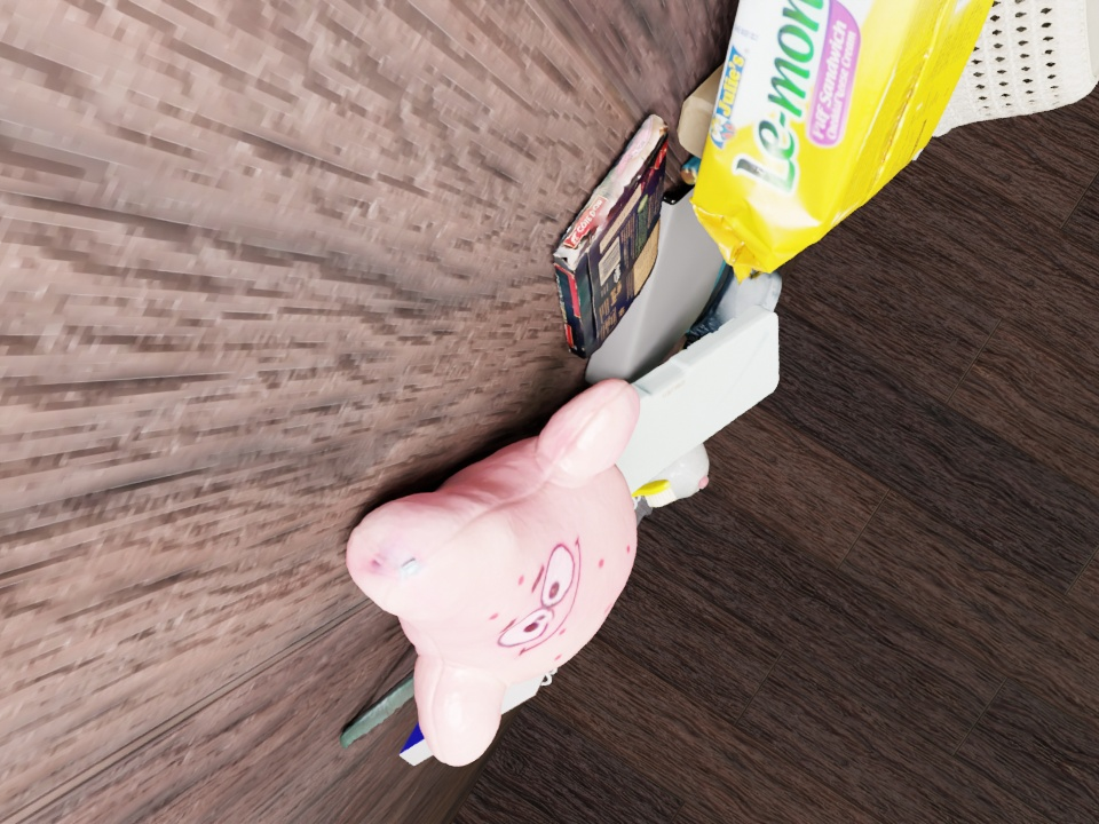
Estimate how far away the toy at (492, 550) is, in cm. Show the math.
Edges: (345, 565), (638, 399)
Physical size ≈ 15.4 cm
Size in pixels = √((638 - 345)² + (565 - 399)²) = 337 px
Focal length ≈ 1050 px
Distance from the camera = focal length · physical size / size in pixels = 1050 · 15.4 / 337 = 48.0 cm
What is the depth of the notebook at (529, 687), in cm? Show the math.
Edges: (405, 693), (668, 484)
Physical size ≈ 23.6 cm
Size in pixels = √((668 - 405)² + (693 - 484)²) = 336 px
Distance from the camera = focal length · physical size / size in pixels = 1050 · 23.6 / 336 = 73.8 cm
